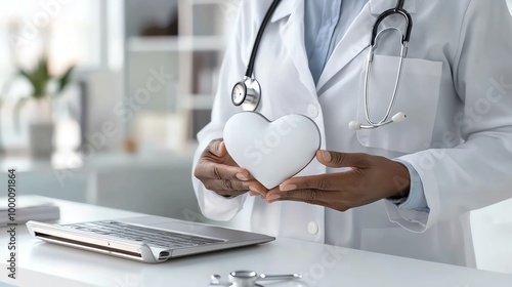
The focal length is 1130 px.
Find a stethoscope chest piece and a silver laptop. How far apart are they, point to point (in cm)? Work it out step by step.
Stethoscope chest piece: at (247, 94), depth ≈ 160.4 cm
Silver laptop: at (145, 237), depth ≈ 134.3 cm
Difference across the image ≈ 21.5 cm
Depth difference = 160.4 − 134.3 = 26.1 cm
Distance = √(difference across the image² + depth difference²) = √(21.5² + 26.1²) = 33.8 cm
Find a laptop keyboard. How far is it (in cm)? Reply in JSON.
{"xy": [143, 235], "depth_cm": 135.7}
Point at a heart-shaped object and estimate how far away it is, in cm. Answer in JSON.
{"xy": [271, 145], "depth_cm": 138.6}
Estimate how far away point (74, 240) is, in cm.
135.8
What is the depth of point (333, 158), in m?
1.343
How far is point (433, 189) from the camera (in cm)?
144.2
